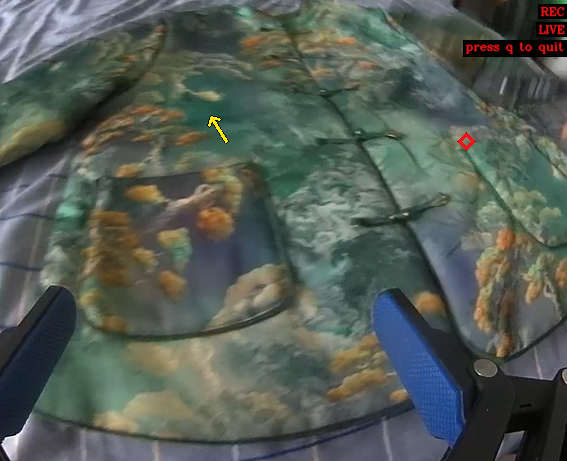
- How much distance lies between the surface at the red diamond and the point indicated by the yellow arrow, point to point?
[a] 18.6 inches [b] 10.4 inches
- [b] 10.4 inches
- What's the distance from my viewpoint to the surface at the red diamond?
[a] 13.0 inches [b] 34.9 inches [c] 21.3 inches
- [a] 13.0 inches
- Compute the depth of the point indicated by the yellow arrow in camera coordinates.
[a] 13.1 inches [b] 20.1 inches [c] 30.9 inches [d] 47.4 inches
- [a] 13.1 inches
